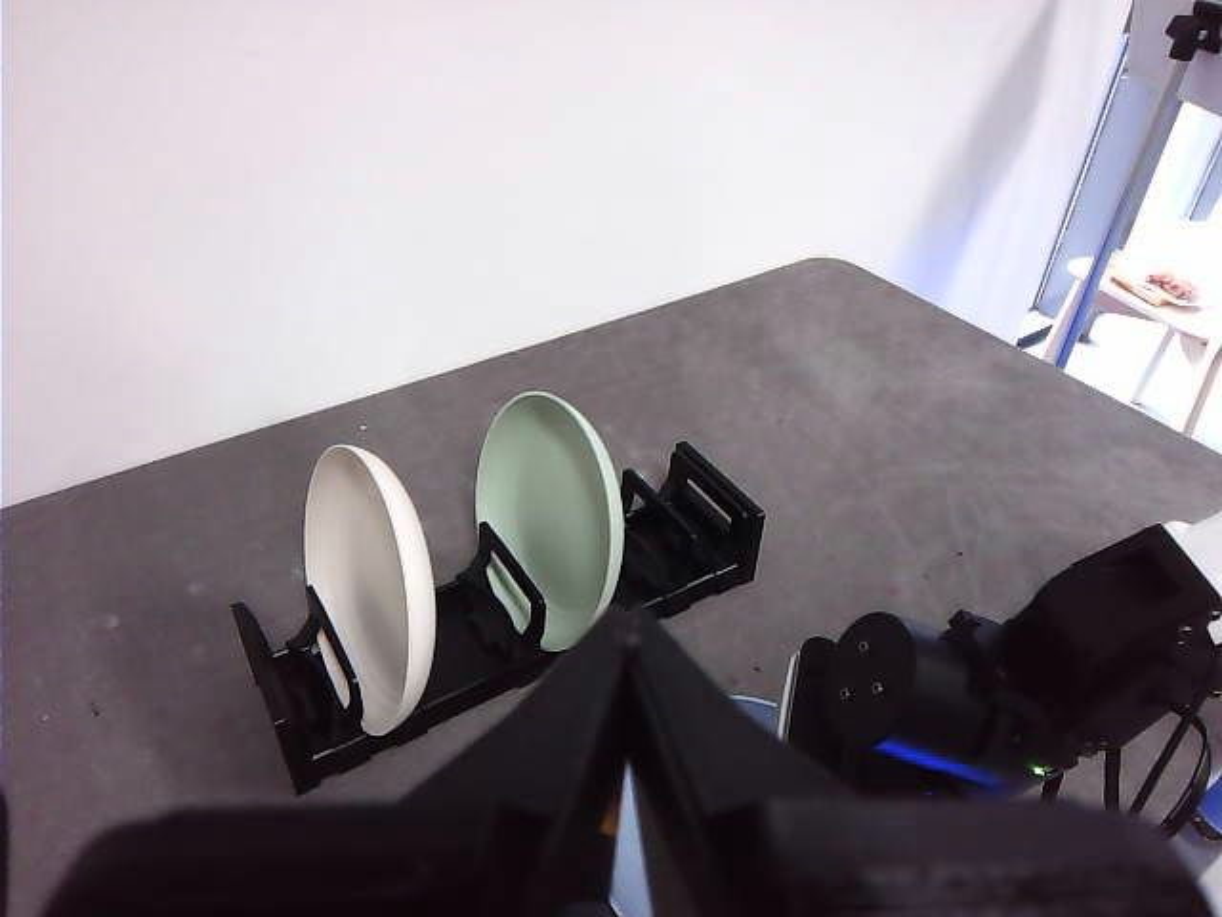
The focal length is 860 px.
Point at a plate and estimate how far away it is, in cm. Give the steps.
Pixel: (367, 549)
Edges: (328, 447), (415, 706)
Span in the image = sqrt((415 - 328)^2 + (706 - 447)^2) = 273 px
Real span: about 18.7 cm
Depth = focal length * real span / span in the image = 860 * 18.7 / 273 = 58.9 cm
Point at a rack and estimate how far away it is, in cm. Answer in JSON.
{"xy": [694, 530], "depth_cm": 77.3}
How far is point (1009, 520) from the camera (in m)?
0.834
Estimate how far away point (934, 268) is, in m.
1.471
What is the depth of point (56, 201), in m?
0.680
